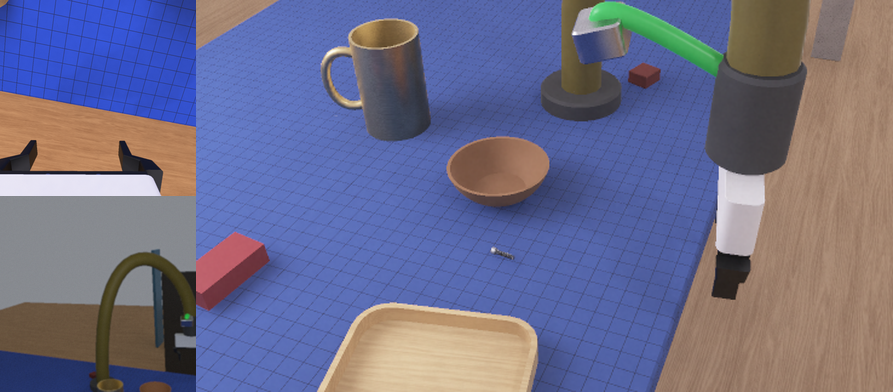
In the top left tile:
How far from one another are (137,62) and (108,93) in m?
0.046

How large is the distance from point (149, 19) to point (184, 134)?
1040 millimetres

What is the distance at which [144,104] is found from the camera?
0.211m

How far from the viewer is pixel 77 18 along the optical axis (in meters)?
0.184

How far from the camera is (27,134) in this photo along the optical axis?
1.048 m

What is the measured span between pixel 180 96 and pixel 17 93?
0.183 meters

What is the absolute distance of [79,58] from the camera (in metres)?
0.195

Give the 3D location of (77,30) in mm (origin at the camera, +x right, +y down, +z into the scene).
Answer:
(-21, -69, 187)

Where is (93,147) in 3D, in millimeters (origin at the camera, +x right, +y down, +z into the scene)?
(-28, 293, 1084)

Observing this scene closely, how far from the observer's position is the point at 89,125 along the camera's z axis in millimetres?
1045

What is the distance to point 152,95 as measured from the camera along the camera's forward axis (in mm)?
209

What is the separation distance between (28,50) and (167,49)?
5.75 inches

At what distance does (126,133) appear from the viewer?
1.066m

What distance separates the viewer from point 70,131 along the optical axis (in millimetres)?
1052

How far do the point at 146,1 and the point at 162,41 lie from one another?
0.042m

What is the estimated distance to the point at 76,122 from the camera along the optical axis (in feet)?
3.406

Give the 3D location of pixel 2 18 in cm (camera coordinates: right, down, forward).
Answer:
(-9.5, -8.0, 18.2)
